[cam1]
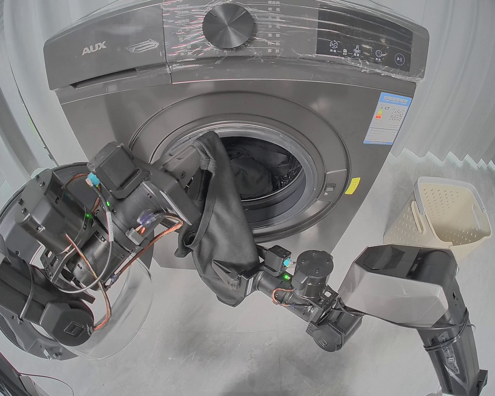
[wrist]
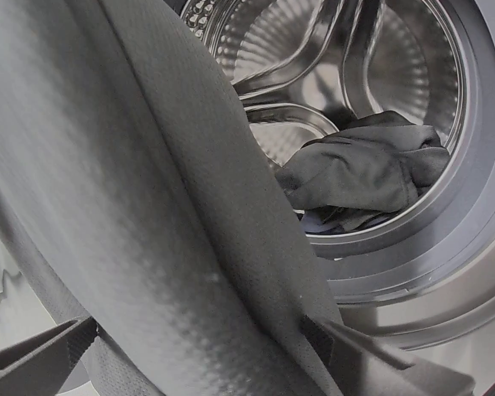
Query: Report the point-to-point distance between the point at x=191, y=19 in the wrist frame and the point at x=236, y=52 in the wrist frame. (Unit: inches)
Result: 4.5
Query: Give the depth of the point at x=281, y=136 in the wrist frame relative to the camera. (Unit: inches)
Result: 17.1
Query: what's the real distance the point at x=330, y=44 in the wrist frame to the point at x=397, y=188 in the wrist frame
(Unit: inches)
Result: 10.0
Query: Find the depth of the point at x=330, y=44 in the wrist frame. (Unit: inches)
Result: 12.4
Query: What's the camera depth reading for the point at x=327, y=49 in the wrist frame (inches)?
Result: 12.6
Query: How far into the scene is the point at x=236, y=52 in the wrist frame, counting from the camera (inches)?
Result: 16.1
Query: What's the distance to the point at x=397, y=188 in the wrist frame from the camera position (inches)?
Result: 8.4
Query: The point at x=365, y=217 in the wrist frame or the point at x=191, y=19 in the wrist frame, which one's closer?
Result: point at x=365, y=217 in the wrist frame
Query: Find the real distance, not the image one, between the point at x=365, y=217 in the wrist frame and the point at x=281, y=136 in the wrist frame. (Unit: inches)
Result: 10.1
